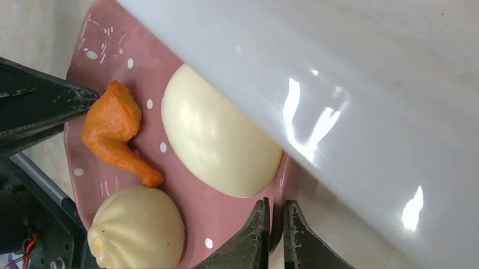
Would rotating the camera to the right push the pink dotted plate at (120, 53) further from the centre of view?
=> Yes.
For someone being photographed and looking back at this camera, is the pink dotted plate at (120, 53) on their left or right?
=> Right.
